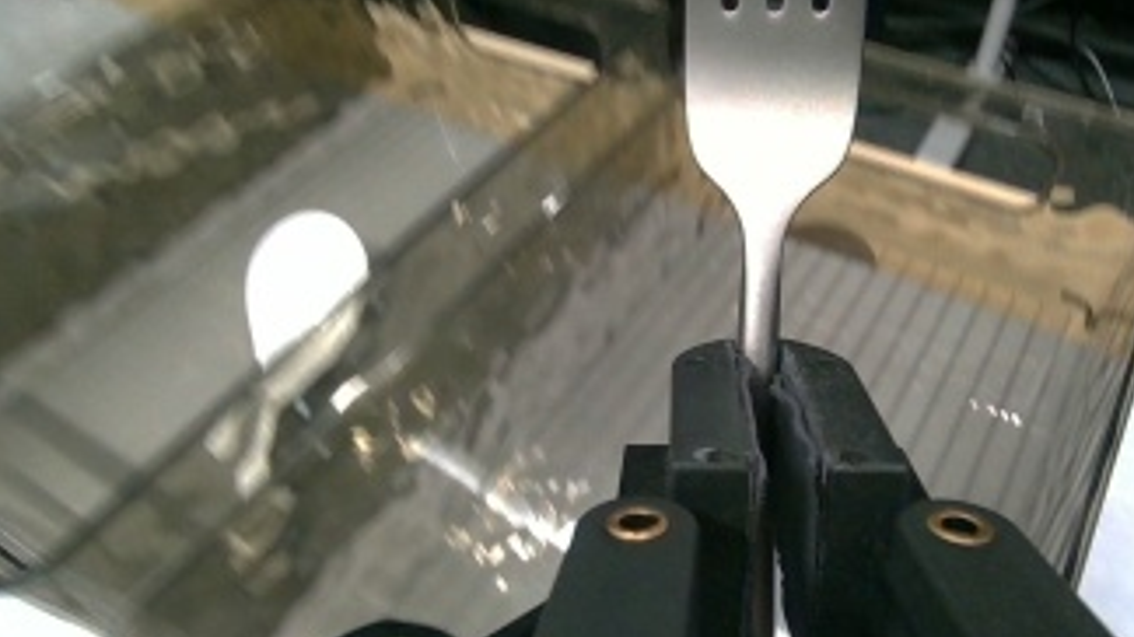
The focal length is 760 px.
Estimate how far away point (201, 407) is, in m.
0.261
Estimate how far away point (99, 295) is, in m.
0.297
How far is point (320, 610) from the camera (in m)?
0.211
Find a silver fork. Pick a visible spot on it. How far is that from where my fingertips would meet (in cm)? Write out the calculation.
Where the fingertips would meet: pixel (738, 404), depth: about 11.2 cm
Silver fork: pixel (768, 57), depth: about 9.8 cm
Ahead = object depth - fingertip depth = 9.8 - 11.2 = -1.4 cm
Right of the fingertips: about 0.3 cm
Down from the fingertips: about -4.6 cm
Straight-line distance = sqrt(ahead^2 + right^2 + down^2) = sqrt((-1.4)^2 + 0.3^2 + (-4.6)^2) = 4.8 cm
